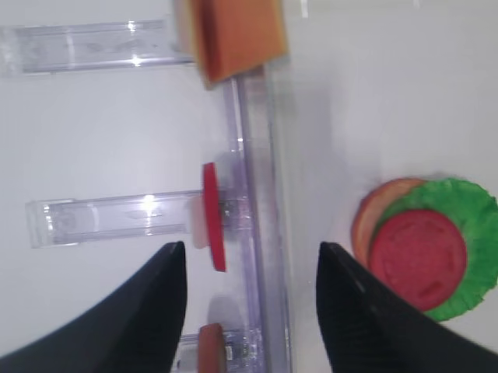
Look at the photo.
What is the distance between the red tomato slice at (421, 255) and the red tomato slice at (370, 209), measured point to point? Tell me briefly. I'd say 5.1 centimeters.
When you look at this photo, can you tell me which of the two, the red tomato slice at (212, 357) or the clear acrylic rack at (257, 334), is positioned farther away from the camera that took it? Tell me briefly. I'd go with the clear acrylic rack.
